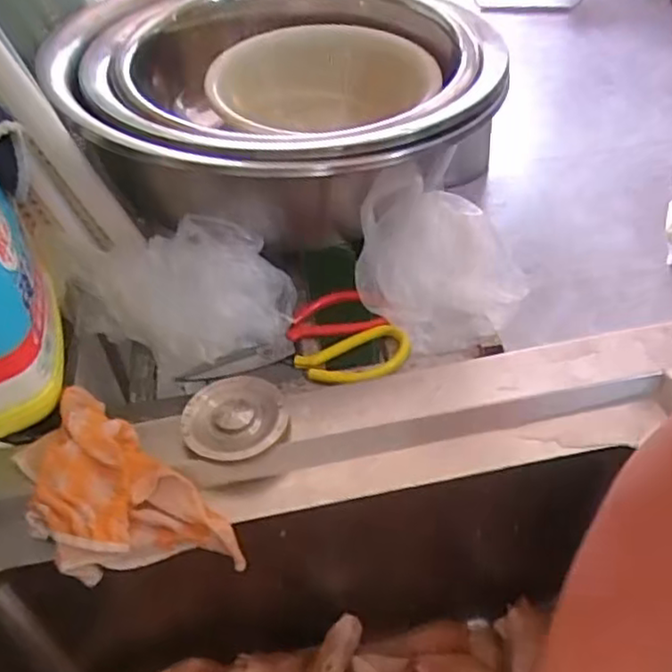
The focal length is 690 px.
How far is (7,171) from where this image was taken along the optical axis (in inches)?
19.79

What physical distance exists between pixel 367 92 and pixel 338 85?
0.136 ft

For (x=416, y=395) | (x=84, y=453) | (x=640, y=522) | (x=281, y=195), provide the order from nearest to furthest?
(x=640, y=522)
(x=84, y=453)
(x=416, y=395)
(x=281, y=195)

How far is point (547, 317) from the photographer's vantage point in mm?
1890

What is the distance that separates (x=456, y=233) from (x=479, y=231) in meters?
0.038

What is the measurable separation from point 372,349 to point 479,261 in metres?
0.146

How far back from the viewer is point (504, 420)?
1.816 ft

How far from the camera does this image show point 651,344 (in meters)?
0.598

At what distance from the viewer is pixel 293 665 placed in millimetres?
633

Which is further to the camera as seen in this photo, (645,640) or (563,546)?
(563,546)

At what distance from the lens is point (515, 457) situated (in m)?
0.534

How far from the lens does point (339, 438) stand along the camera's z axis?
54.4cm

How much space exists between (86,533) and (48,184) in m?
0.302

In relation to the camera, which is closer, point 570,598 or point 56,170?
point 570,598

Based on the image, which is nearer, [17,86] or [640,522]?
[640,522]

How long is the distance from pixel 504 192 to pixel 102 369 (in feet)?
6.021

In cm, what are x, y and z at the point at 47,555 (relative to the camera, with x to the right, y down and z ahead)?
(-20.6, 15.7, 49.1)

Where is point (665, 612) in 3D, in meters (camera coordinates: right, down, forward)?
(0.151, 0.127, 0.319)

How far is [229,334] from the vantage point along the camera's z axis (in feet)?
2.031

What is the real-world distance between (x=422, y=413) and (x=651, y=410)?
185 millimetres

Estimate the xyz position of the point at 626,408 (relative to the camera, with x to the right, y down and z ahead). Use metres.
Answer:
(0.235, 0.059, 0.561)

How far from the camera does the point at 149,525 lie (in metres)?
0.496

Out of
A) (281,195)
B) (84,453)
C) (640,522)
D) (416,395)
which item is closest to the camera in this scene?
(640,522)
